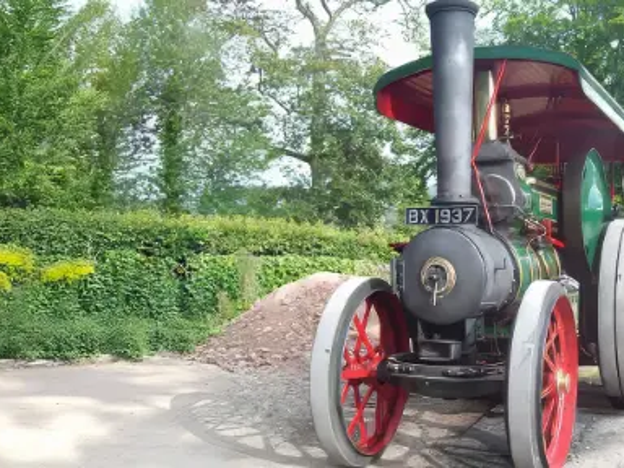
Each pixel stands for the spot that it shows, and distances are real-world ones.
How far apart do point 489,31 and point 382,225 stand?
7.44 m

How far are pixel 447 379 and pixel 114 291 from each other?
308 inches

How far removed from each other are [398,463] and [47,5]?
13293 millimetres

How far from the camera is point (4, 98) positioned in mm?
14947

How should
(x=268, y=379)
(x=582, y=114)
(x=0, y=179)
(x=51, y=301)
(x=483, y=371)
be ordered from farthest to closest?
(x=0, y=179) → (x=51, y=301) → (x=268, y=379) → (x=582, y=114) → (x=483, y=371)

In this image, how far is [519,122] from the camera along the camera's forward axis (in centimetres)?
656

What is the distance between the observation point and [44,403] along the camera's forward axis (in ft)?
23.2

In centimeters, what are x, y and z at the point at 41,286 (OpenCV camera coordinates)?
(-363, 71, 1089)

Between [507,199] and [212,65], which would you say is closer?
[507,199]

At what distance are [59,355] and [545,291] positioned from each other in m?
6.92

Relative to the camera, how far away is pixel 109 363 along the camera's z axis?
991cm

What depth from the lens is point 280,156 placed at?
78.4 ft

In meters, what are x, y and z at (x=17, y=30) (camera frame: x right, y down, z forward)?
(-5.51, -3.81, 15.18)

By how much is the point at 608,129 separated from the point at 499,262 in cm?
249

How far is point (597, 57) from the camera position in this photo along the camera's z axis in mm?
15310

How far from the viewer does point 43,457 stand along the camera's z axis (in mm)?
5216

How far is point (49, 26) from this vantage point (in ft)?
52.0

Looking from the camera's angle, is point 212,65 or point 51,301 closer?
point 51,301

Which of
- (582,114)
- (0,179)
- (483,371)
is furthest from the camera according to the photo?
(0,179)

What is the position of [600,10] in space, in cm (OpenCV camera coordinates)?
(575, -445, 1569)

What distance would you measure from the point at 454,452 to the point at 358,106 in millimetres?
18739

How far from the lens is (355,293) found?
4880mm

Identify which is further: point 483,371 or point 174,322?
point 174,322
